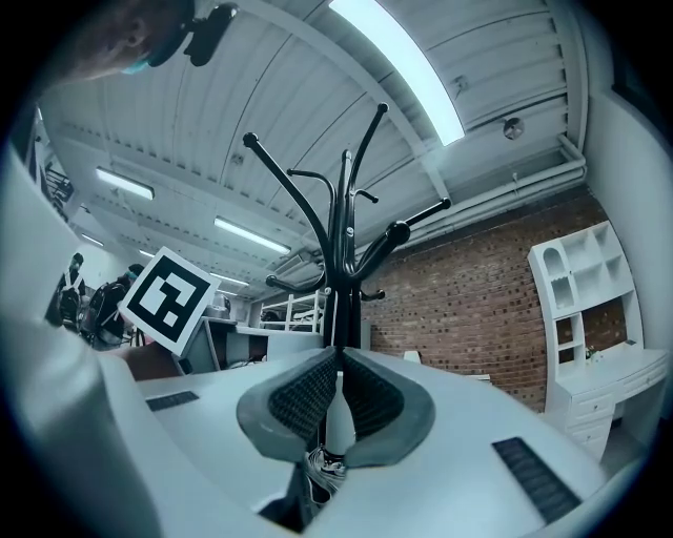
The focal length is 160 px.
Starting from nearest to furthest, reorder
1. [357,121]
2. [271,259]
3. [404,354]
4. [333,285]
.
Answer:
[333,285], [357,121], [404,354], [271,259]

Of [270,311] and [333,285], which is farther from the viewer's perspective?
[270,311]

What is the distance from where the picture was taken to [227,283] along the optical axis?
427.7 centimetres

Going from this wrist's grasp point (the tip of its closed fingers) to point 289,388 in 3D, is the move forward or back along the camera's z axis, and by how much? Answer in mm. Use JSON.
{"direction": "back", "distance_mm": 26}

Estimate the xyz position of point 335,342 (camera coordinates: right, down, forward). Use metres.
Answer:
(-0.003, 0.091, 0.184)

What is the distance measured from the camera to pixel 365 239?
9.091 ft

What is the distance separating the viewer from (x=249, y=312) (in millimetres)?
5090

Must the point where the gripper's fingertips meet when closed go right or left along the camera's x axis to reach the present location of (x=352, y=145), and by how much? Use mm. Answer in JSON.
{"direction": "right", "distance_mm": 145}

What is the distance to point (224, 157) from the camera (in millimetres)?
1336

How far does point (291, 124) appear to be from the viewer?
110.6 cm

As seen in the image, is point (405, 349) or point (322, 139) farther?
point (405, 349)

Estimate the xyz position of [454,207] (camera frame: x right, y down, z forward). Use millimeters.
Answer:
(1253, -652, 1420)

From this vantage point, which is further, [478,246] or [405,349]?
[405,349]

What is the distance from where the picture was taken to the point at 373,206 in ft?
6.666

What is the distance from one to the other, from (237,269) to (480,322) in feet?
17.384

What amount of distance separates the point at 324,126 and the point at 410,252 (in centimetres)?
187.3

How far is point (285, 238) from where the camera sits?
2.843 metres

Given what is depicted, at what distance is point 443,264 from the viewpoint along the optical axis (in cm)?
176.4

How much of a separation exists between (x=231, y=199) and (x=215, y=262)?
9.691 feet

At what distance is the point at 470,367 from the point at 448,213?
1668 mm

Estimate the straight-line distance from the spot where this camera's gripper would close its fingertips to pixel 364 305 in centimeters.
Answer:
254.3

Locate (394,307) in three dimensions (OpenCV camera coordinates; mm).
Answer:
(795, 555, 2122)

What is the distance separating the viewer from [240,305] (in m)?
4.935

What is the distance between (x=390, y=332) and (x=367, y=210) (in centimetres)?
173.5

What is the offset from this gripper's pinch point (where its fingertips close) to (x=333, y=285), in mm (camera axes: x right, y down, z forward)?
(1, -30, 107)

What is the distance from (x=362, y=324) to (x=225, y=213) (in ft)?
9.114

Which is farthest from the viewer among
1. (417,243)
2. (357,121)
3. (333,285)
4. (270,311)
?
(270,311)
